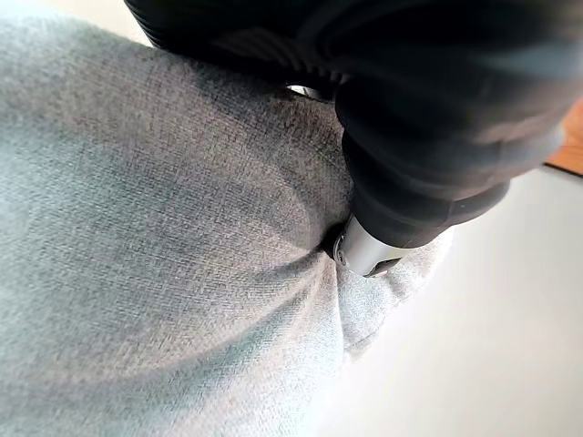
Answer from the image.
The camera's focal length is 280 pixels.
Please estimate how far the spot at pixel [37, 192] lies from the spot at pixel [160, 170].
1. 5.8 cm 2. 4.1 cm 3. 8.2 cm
2.
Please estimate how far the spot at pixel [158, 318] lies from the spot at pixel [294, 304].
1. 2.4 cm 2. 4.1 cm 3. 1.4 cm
2.
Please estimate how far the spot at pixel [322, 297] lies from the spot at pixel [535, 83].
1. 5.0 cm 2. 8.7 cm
2.
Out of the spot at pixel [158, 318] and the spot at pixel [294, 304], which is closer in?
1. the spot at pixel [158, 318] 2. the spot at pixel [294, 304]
1.
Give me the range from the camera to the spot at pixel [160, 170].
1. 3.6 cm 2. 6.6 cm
2.
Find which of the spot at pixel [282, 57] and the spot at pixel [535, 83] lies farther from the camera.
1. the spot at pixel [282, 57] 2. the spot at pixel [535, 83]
1.
